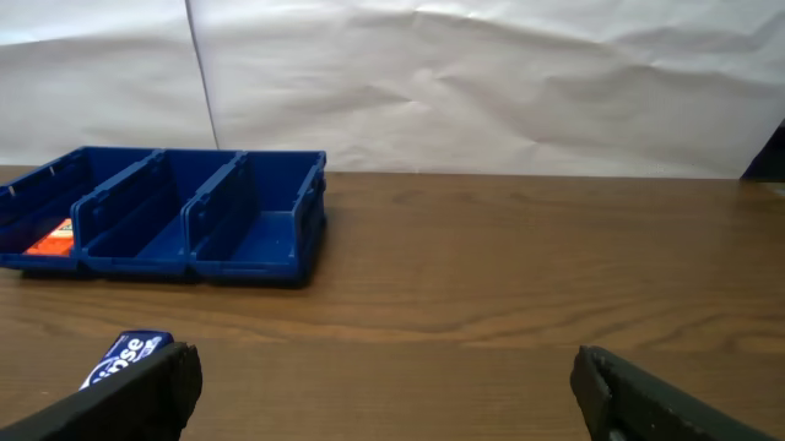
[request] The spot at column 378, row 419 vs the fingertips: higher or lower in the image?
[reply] In the image, the spot at column 378, row 419 appears lower than the fingertips.
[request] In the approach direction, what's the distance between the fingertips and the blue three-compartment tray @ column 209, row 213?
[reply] 26.0 centimeters or so.
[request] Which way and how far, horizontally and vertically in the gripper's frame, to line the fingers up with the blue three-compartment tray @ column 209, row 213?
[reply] Shift 17.5 centimeters left and 9.6 centimeters down.
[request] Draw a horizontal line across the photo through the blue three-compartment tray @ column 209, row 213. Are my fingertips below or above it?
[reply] The fingertips appear below the blue three-compartment tray @ column 209, row 213 in the photo.
